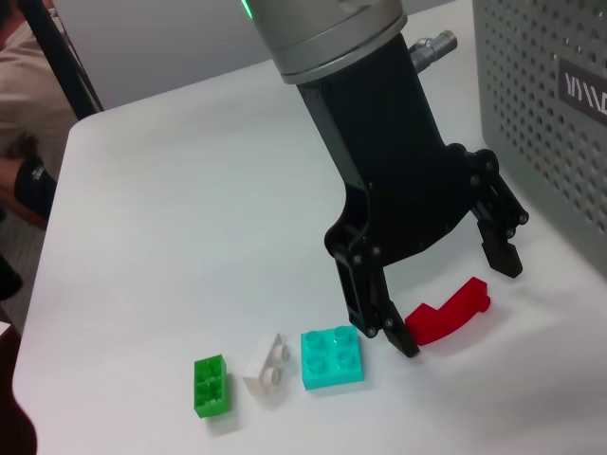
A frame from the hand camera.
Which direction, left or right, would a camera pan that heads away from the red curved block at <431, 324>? left
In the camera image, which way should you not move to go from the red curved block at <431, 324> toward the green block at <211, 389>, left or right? right
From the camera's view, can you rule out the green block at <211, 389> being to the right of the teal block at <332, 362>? yes
